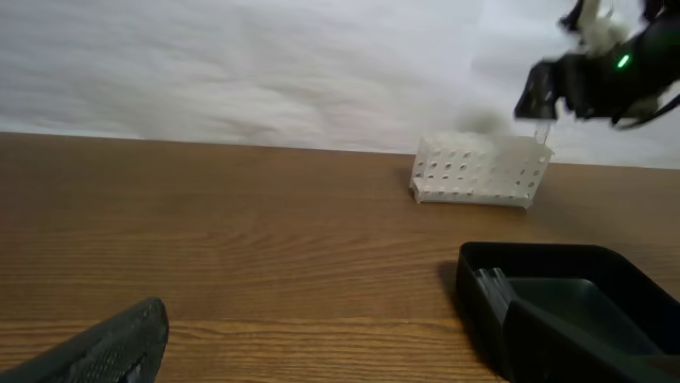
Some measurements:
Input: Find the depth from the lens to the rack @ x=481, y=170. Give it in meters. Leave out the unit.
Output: 0.487
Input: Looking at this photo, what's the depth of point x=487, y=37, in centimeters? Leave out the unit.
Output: 56.6
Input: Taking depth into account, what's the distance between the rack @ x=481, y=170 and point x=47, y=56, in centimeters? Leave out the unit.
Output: 69.2
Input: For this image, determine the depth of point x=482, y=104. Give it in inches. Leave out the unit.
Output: 24.6
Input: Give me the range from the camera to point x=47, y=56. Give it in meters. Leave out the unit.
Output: 0.540
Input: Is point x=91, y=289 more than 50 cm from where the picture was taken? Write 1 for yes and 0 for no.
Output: 0
